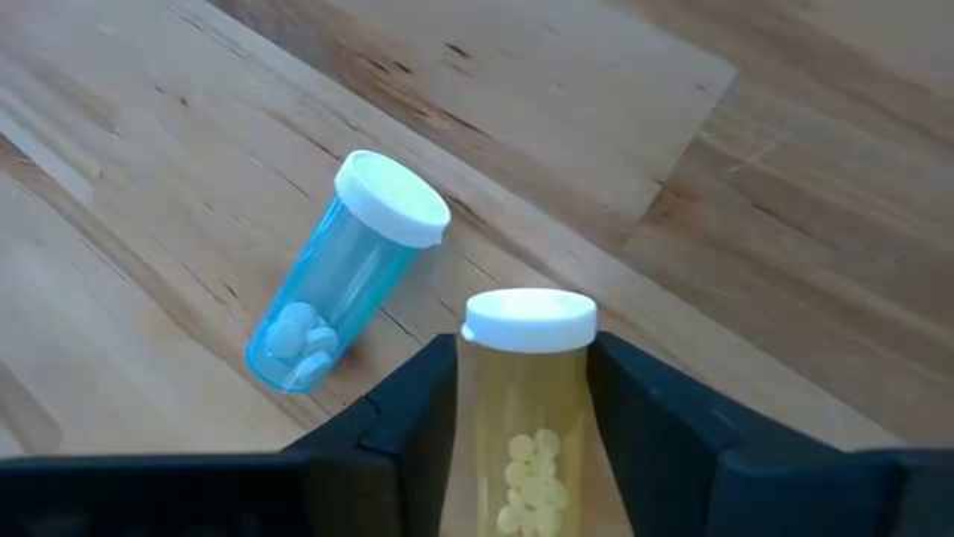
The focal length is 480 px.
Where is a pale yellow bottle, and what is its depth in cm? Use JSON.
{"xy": [528, 333], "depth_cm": 9.4}
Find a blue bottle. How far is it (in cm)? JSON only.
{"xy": [385, 218], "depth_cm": 10.3}
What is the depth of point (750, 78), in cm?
9.2
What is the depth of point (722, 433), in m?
0.062
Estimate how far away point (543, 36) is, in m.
0.105
